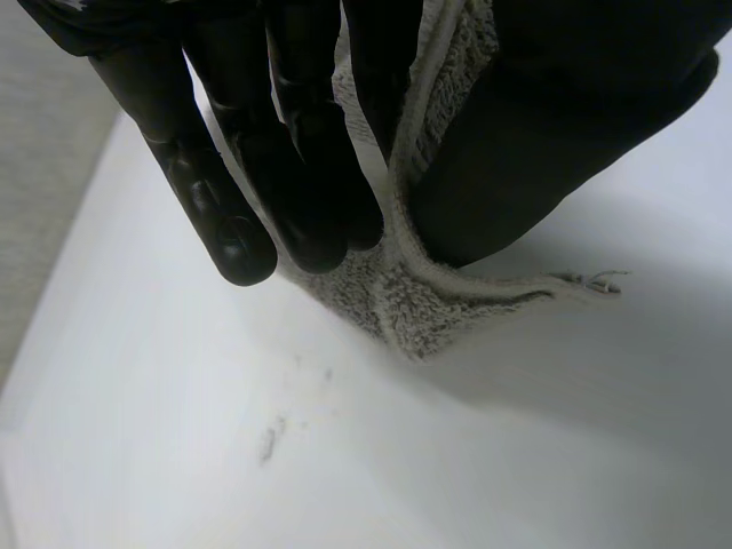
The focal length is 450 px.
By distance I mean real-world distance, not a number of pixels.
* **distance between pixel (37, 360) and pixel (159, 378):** 348 mm
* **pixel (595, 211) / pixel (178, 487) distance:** 283 mm
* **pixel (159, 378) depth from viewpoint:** 345 mm
